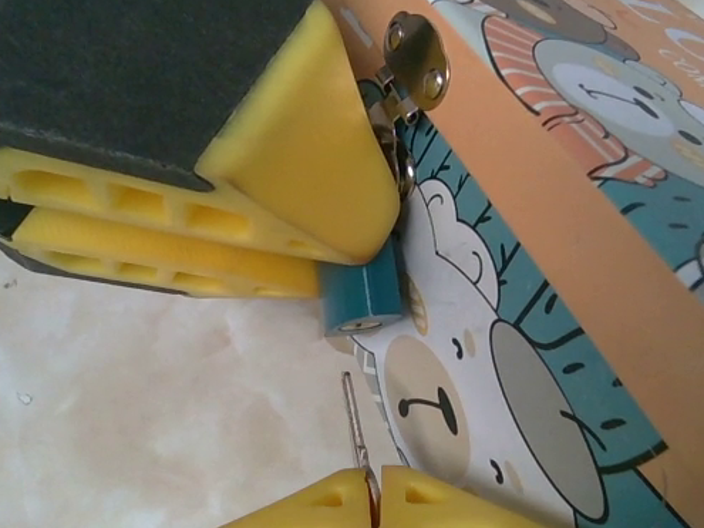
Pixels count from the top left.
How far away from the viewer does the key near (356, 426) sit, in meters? The key near (356, 426) is at a depth of 0.179 meters.
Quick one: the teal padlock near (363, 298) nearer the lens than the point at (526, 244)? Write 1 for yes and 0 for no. 0
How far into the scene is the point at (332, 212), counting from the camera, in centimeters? In camera coordinates, the point at (332, 212) has a depth of 9.2 centimeters.
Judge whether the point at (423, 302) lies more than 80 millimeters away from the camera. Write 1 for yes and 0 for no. 1
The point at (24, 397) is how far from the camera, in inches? The camera sees the point at (24, 397) at a depth of 7.9 inches.
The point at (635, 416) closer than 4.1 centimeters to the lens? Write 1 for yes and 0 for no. 0
